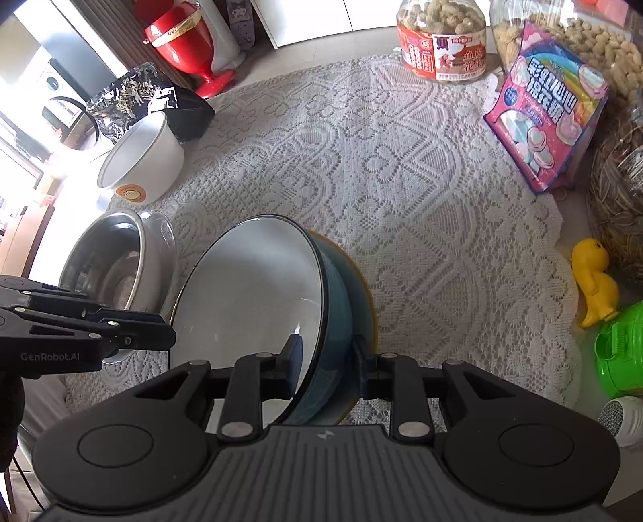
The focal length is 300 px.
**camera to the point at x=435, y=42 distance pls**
It's about 264mm away.

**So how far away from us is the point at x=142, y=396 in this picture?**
Estimated at 65mm.

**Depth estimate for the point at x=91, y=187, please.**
It's 1528mm away.

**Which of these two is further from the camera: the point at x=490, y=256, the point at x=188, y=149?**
I'd go with the point at x=188, y=149.

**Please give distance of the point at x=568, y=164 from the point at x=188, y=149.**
Somewhere around 499mm.

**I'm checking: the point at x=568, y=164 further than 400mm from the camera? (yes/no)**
no

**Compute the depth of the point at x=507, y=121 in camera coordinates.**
About 247mm.

